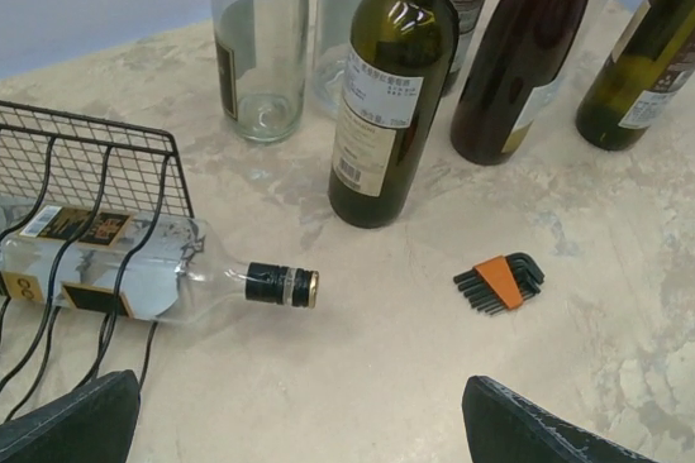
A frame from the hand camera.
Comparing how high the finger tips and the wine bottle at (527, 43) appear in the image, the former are lower.
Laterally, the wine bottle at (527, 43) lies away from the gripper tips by 17.2 cm right.
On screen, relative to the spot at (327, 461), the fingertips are higher.
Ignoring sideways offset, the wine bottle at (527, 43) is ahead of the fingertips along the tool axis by 37.1 cm.
